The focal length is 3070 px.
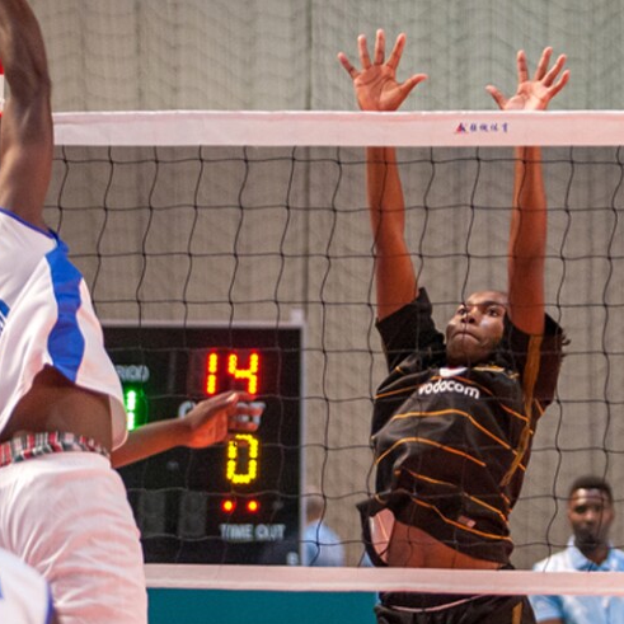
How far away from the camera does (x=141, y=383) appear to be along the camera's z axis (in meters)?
14.1

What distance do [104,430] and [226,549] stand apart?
7131 millimetres

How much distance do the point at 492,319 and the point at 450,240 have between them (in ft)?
38.8

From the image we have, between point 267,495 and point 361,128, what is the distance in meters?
5.03

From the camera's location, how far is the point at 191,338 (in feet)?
48.3

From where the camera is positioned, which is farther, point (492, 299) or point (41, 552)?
point (492, 299)

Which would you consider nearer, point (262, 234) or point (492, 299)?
point (492, 299)

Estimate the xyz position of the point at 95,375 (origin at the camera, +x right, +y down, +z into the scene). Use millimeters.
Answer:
(-492, 145, 6987)

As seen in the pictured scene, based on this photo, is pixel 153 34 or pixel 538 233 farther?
pixel 153 34

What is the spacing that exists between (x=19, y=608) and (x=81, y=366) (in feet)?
7.97

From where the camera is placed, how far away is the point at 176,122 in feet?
32.1

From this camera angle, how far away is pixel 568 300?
2148 cm

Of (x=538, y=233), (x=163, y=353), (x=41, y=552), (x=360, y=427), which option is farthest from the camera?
(x=360, y=427)

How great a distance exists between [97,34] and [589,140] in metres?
12.3

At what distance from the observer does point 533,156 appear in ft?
31.7

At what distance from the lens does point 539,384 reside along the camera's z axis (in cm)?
979

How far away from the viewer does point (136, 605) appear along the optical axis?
674 cm

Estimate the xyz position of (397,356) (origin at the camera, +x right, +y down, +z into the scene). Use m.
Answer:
(0.27, 0.14, 9.88)

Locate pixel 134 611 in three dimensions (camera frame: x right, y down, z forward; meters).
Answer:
(-0.39, 0.66, 6.71)

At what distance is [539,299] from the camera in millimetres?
9321

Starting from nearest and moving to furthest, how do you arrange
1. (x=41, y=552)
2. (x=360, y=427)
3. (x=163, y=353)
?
(x=41, y=552) < (x=163, y=353) < (x=360, y=427)

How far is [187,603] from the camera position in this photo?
14.9 m

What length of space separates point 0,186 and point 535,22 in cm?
1477
